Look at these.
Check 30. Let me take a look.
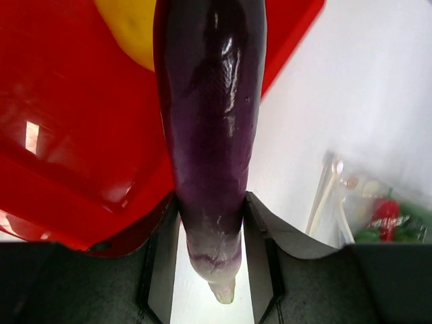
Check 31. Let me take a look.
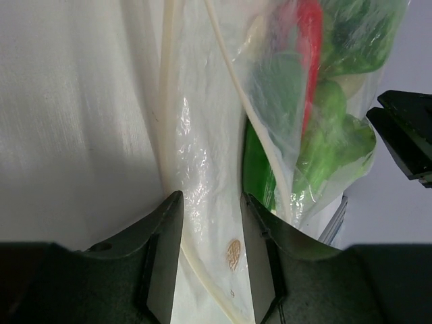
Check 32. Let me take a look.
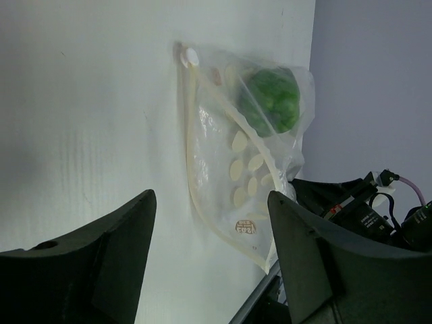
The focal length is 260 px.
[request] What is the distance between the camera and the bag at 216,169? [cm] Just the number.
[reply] 31.4
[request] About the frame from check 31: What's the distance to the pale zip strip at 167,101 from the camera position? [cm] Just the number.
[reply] 13.0
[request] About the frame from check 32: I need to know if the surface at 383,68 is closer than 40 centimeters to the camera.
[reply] no
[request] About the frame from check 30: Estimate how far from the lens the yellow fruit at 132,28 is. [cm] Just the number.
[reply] 18.6
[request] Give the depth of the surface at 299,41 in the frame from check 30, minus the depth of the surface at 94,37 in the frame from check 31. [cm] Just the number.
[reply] 12.4
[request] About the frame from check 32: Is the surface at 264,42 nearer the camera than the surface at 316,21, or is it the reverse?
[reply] surface at 264,42
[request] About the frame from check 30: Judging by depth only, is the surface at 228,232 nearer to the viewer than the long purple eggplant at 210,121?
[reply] no
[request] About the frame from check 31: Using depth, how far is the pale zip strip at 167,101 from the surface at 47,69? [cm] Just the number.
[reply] 5.4
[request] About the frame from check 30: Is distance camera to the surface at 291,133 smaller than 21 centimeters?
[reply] no
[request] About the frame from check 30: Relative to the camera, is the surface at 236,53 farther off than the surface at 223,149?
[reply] no
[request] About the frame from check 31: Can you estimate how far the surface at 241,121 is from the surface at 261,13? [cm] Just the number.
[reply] 7.2
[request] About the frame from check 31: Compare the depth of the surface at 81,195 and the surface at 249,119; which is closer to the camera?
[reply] surface at 81,195
